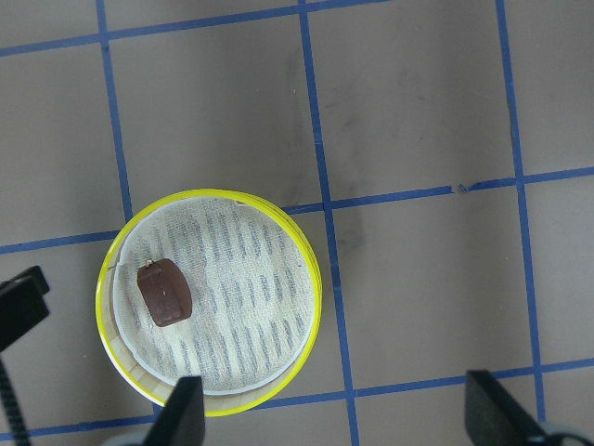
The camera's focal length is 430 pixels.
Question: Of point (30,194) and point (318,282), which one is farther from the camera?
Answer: point (30,194)

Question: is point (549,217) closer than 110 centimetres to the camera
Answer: yep

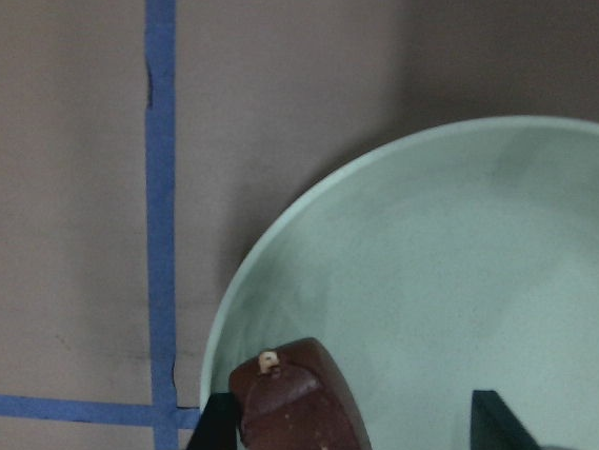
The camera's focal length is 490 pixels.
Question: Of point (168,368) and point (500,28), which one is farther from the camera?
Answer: point (168,368)

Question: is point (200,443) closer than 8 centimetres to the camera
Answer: nope

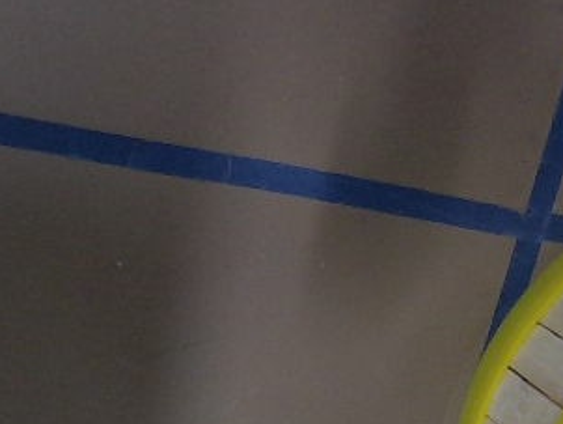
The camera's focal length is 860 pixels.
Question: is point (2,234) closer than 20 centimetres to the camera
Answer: nope

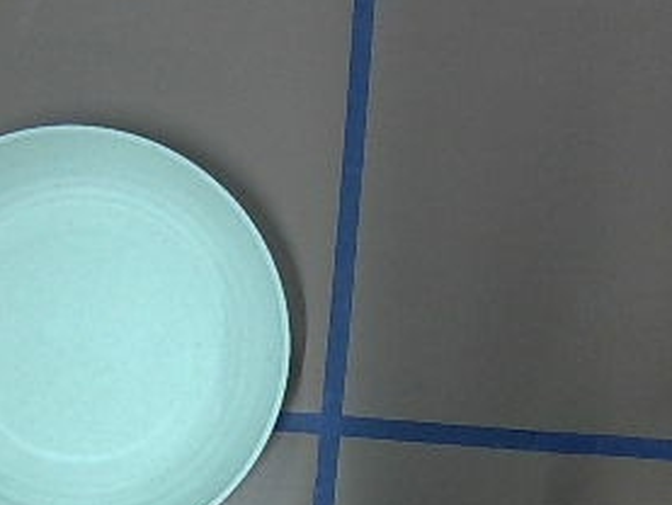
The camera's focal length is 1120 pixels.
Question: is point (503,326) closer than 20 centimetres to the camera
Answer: nope

